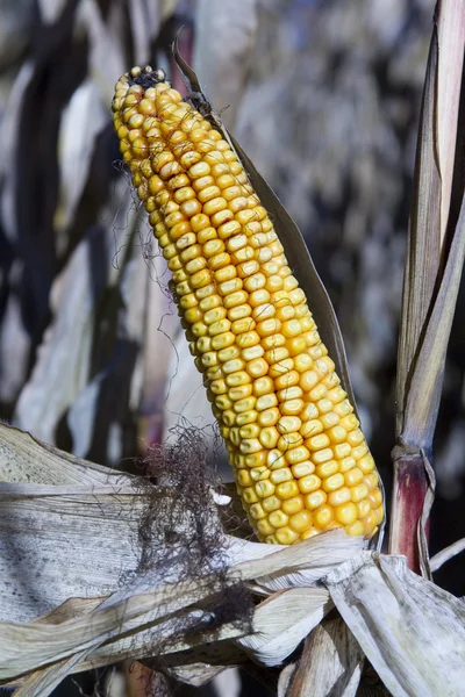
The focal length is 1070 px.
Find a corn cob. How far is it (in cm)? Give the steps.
Position in the image: (245, 324)
Edges: (141, 70), (333, 526)
Span in pixels = sqrt((333 - 141)**2 + (526 - 70)**2) = 495 px
Physical span ~ 18.5 cm
Distance = focal length * physical span / span in pixels = 1070 * 18.5 / 495 = 40.0 cm
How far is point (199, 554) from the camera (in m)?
0.398
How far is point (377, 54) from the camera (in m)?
0.508
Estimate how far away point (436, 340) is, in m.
0.411
